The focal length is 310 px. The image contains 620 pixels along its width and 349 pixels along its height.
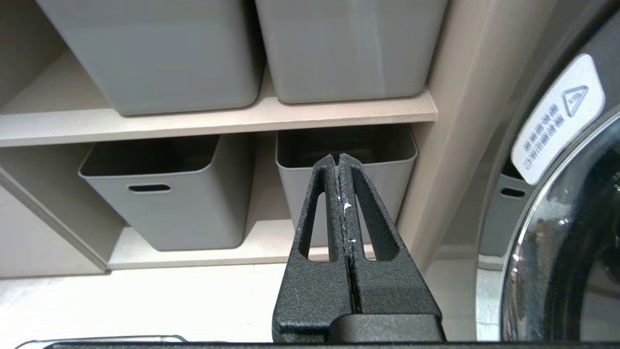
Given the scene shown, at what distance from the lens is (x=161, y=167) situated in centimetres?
81.2

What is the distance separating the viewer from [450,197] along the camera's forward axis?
0.514 meters

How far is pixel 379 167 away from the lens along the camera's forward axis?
0.545m

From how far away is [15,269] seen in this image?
0.751 meters

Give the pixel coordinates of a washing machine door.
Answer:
(571, 218)

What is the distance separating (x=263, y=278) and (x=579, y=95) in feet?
2.315

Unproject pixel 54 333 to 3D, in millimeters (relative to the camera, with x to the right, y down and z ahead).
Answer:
(-585, 358, 712)

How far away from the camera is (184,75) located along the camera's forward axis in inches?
17.03

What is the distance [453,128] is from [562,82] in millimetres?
193

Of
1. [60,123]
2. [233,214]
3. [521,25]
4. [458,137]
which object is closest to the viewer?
[521,25]

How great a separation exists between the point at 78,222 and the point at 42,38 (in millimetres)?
383

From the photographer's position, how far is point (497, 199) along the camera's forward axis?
0.307 m

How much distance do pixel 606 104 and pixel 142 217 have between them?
730mm

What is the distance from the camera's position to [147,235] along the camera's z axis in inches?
28.46

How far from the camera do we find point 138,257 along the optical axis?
78.4 cm

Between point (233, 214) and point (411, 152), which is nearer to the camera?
point (411, 152)

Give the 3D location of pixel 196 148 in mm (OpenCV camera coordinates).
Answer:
(-321, -83, 887)
